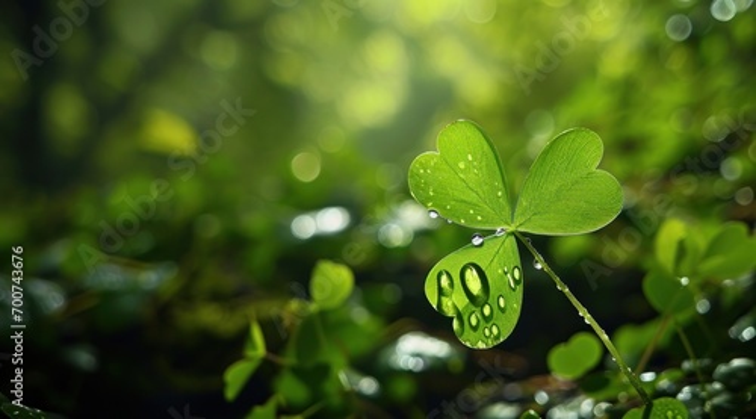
Input: Judging by the image, how wide do you think the clover stem @ (588, 321) is?
Output: around 0.1 centimeters
